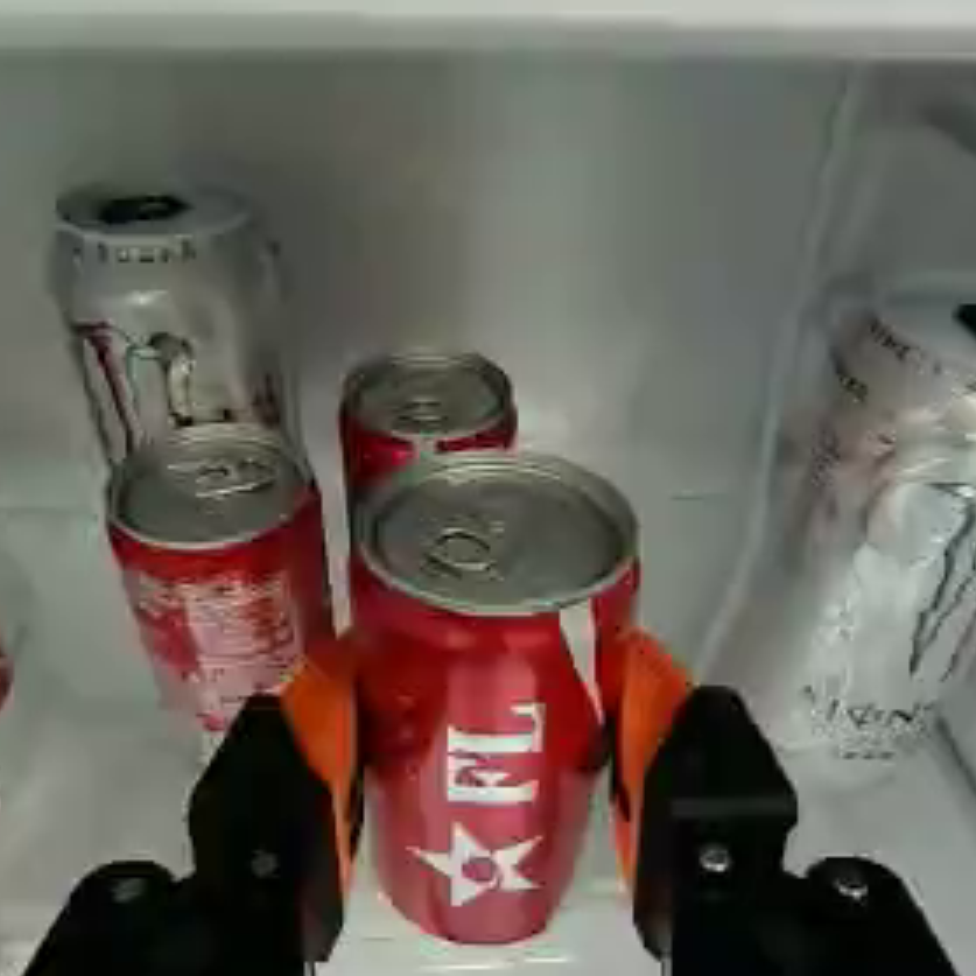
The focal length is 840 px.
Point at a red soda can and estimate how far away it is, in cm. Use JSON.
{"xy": [491, 575], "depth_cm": 13.7}
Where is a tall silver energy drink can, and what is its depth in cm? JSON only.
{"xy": [963, 425], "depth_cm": 18.7}
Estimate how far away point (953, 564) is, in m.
0.205
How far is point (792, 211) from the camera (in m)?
0.333
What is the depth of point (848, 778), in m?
0.266
